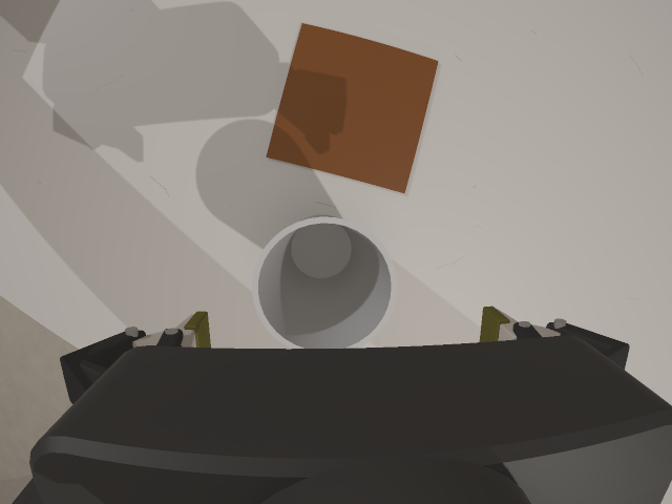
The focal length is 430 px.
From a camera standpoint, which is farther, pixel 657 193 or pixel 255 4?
pixel 657 193

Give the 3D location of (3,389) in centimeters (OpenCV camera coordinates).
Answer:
(-112.0, 47.0, 108.1)

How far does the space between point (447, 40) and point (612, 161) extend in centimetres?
17.6

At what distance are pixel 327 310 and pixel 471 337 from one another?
14.3 cm

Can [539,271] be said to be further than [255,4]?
Yes

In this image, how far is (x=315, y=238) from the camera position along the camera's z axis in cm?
30.7

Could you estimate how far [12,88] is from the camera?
272 millimetres

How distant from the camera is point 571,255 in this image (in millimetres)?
325

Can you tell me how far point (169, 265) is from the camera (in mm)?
309

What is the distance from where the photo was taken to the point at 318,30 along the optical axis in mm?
280

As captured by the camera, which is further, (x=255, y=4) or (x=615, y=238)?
(x=615, y=238)

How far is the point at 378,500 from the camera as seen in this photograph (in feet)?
0.140

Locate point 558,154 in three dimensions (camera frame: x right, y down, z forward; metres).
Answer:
(0.181, -0.078, 0.308)

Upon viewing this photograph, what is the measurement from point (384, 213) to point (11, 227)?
319 mm

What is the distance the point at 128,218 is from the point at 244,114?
0.392 feet

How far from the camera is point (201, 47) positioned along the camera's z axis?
0.915 feet

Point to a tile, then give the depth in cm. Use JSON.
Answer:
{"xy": [353, 107], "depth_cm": 29.2}

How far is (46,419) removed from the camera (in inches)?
43.63
